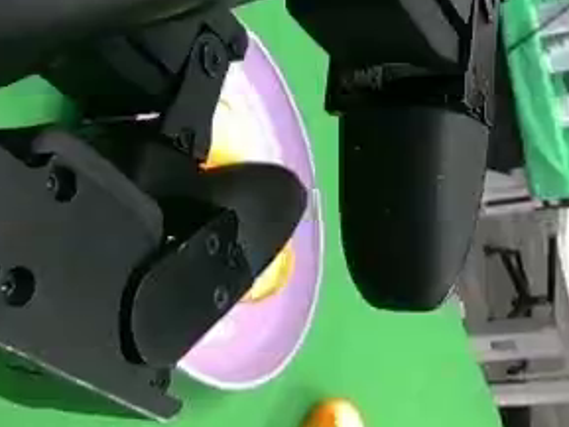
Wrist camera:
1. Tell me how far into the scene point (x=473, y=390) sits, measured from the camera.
76.4cm
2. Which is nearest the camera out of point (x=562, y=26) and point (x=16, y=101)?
point (x=16, y=101)
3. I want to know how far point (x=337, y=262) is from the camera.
53.7cm
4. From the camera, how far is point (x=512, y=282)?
315.0cm
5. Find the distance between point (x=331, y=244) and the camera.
53.1cm
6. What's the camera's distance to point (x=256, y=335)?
41.2cm
